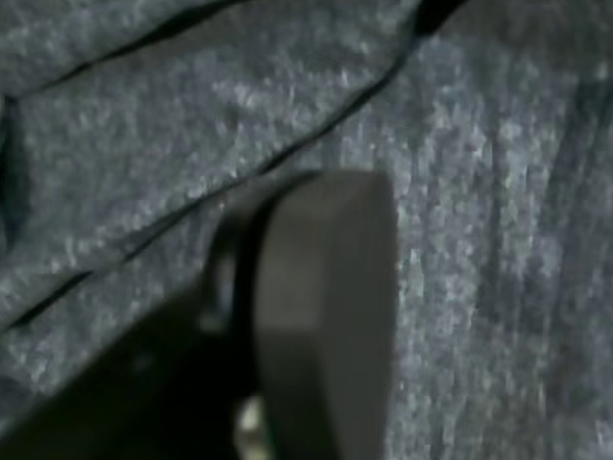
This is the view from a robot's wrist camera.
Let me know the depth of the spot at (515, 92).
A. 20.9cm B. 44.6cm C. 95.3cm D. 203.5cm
A.
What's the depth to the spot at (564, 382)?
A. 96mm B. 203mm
B.
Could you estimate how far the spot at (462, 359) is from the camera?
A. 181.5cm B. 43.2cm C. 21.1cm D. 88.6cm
C.
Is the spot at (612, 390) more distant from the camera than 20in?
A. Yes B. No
B.
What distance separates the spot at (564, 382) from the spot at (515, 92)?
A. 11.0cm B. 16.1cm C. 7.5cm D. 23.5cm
C.
